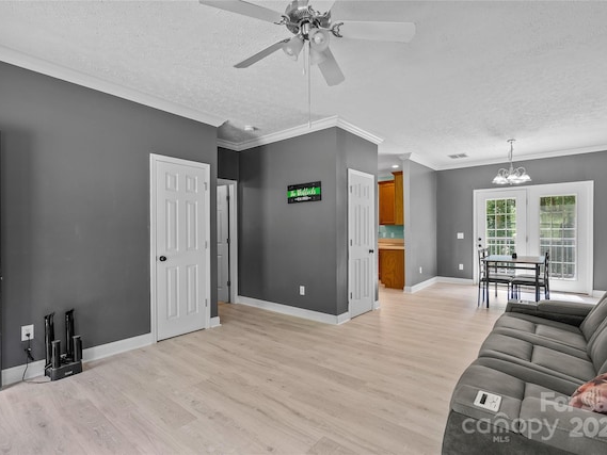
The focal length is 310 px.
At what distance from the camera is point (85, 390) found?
8.15 ft

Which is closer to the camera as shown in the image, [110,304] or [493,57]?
[493,57]

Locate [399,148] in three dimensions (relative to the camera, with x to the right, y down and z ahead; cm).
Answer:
(176, -144, 572)

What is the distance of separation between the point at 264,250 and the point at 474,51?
3644 millimetres

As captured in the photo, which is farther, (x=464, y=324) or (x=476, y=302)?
(x=476, y=302)

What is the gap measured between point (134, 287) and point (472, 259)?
21.1 feet

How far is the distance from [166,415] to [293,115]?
11.2 feet

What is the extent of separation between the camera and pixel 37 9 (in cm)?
213

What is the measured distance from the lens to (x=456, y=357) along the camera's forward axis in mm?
3028

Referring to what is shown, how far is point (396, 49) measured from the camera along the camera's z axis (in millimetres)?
2527

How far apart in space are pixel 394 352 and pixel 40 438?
2811 mm

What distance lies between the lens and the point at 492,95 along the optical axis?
3.39 metres

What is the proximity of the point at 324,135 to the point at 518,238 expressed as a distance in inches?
187

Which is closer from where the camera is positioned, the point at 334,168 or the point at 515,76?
the point at 515,76

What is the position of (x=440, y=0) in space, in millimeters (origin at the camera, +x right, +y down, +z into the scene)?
(863, -1434, 1968)

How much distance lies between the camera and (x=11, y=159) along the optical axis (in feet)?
8.70

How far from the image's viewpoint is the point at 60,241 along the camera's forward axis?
2.90m

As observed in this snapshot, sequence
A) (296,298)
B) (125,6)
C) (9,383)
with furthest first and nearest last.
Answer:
(296,298) → (9,383) → (125,6)

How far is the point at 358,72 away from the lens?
2.93 metres

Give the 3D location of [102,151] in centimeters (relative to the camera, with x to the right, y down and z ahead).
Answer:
(-199, -75, 316)

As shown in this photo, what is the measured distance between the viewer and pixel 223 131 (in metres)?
4.71

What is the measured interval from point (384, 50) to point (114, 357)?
12.2ft

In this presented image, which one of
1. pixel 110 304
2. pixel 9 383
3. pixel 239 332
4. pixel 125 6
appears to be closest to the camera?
pixel 125 6
